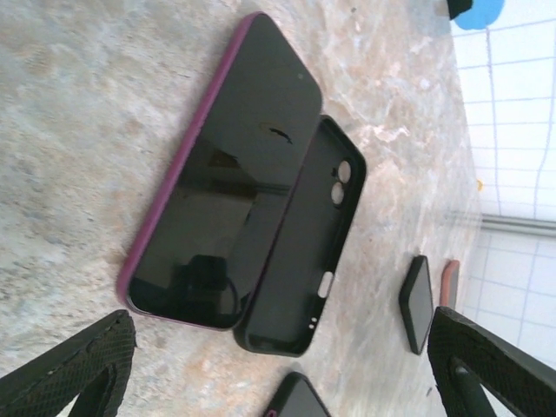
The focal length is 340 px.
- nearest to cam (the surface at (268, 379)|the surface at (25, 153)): the surface at (25, 153)
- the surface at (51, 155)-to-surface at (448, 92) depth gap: 360 mm
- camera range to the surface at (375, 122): 294 mm
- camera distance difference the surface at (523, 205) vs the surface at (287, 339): 567 mm
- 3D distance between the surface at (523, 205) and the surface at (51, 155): 939 mm
